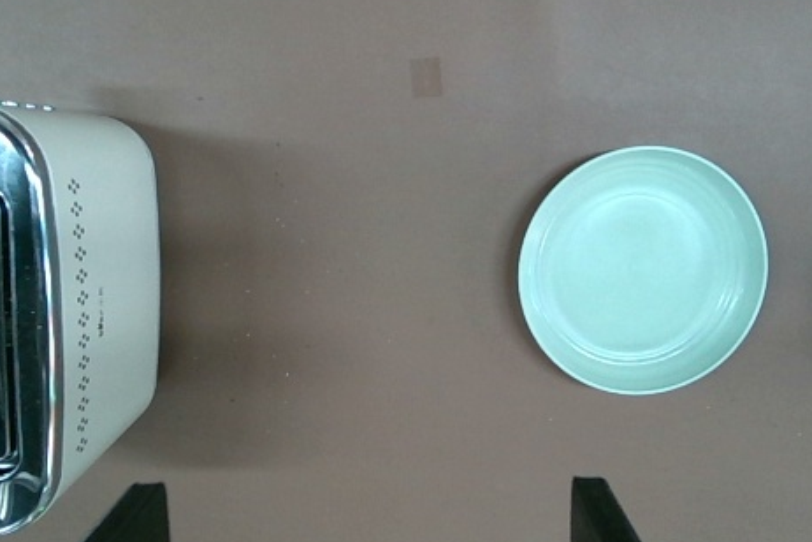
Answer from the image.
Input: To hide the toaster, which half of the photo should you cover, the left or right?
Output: Left.
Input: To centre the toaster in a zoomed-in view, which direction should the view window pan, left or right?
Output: Left.
